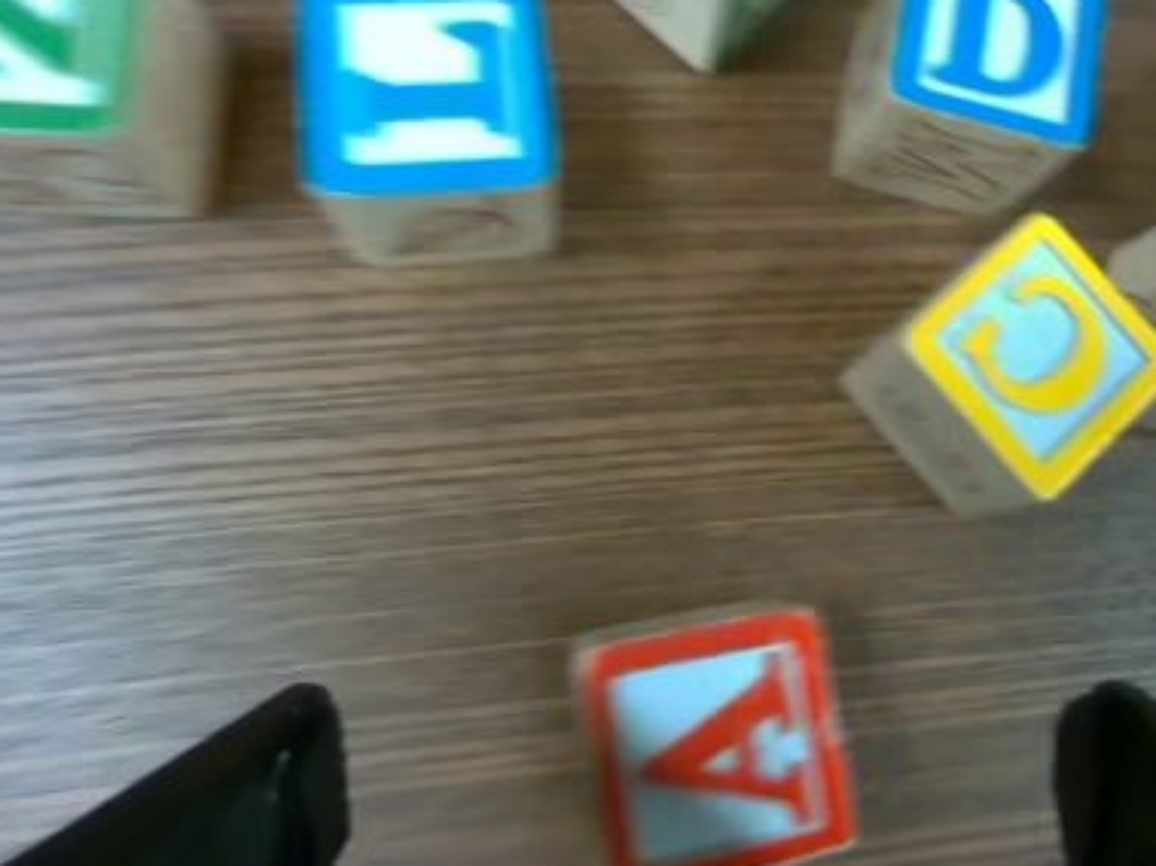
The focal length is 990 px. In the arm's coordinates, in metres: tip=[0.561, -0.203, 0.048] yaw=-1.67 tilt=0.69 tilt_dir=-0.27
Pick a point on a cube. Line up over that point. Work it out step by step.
Cube: pixel (718, 745)
Where the gripper would land: (683, 709)
Error right in the picture: about 0.004 m
Error up in the picture: about -0.004 m
Picture right, in the arm's axes = (cos(yaw), sin(yaw)) = (cos(-1.67), sin(-1.67)) = (-0.099, -0.995)
Picture up, in the arm's axes = (-sin(yaw), cos(yaw)) = (0.995, -0.099)
Move = error right * picture right + error up * picture up = 0.004 * (-0.099, -0.995) + (-0.004) * (0.995, -0.099) = (-0.004, -0.004) m
New position = tip + move = (0.561, -0.203) + (-0.004, -0.004) = (0.557, -0.207) m
Distance to move = sqrt((-0.004)^2 + (-0.004)^2) = 0.006 m
Lined up already (within 0.02 m)? 0.006 < 0.02, so yes
